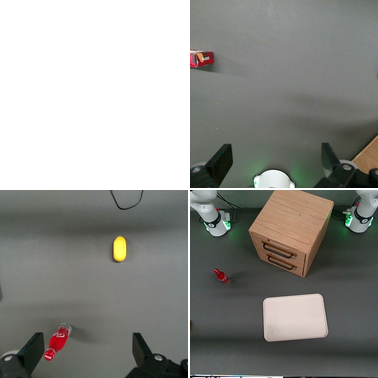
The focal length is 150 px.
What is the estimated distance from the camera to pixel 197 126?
645 mm

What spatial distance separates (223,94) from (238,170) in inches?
14.54

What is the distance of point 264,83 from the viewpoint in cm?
56.9

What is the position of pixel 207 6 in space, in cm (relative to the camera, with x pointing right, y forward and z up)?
(-25.0, 50.6, 28.5)

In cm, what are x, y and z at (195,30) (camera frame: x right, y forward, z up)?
(-30.3, 53.0, 21.8)

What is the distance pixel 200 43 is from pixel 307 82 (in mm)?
403

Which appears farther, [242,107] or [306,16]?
[242,107]

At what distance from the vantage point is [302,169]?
2.213 feet

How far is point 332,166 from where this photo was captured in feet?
0.360

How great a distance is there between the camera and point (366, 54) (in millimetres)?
515

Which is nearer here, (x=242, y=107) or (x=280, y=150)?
(x=242, y=107)

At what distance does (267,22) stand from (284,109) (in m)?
0.315

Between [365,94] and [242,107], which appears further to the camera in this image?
[242,107]

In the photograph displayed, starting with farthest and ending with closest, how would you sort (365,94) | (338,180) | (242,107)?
(242,107)
(365,94)
(338,180)

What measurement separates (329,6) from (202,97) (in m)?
0.561

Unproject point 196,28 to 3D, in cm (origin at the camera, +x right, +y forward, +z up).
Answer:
(-29.8, 52.8, 22.5)

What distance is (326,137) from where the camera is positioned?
61.8cm

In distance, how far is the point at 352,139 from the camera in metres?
0.611

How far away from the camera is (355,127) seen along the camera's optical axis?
59.3 cm

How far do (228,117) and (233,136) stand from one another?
3.63 inches

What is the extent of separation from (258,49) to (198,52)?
7.39 inches

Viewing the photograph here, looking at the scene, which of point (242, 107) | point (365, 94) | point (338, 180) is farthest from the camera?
point (242, 107)

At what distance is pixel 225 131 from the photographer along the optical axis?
0.644 meters
